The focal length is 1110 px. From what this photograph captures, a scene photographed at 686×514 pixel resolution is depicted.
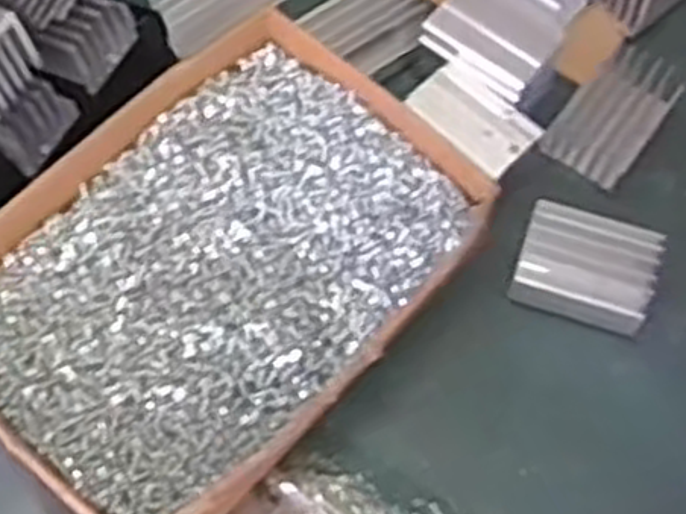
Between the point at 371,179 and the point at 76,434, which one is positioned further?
the point at 371,179

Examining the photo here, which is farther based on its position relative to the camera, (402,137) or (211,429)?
(402,137)

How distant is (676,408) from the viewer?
46.3cm

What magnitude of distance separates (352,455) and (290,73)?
0.17 meters

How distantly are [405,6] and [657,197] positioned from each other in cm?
14.7

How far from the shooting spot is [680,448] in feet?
1.50

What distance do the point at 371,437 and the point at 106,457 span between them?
10.6 cm

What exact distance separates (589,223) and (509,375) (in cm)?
7.2

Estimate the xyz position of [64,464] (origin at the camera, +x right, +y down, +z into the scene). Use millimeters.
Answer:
(-106, 79, 428)

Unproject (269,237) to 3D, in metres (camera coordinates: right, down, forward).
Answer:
(-0.032, -0.009, 0.477)

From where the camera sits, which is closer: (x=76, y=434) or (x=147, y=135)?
(x=76, y=434)

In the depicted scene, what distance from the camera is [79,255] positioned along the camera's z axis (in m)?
0.46

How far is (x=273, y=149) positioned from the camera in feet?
1.59

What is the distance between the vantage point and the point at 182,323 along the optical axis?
45.2cm

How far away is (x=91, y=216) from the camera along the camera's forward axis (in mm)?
470

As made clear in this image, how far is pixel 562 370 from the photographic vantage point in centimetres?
46.7

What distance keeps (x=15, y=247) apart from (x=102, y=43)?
98mm

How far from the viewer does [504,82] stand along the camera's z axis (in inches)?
19.12

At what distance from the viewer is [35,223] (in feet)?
1.53

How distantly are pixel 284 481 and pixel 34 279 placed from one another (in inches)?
5.16

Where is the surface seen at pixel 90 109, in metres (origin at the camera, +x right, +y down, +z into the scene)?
(-0.112, -0.065, 0.489)
